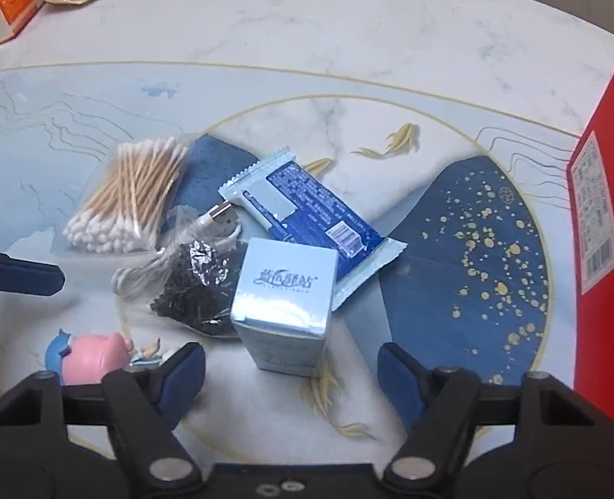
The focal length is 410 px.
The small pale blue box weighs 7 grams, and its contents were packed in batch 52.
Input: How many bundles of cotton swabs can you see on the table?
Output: Just one
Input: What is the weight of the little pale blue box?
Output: 7 grams
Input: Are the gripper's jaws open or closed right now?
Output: The gripper is open.
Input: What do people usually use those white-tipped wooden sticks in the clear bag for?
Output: Cleaning and applying makeup or ointment
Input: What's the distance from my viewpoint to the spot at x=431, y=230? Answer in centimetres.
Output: 21 centimeters.
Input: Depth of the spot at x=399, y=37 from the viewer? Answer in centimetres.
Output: 30 centimeters.
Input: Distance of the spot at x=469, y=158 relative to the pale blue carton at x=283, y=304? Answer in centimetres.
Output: 17 centimeters.
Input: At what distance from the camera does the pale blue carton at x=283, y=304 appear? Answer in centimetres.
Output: 12 centimeters.
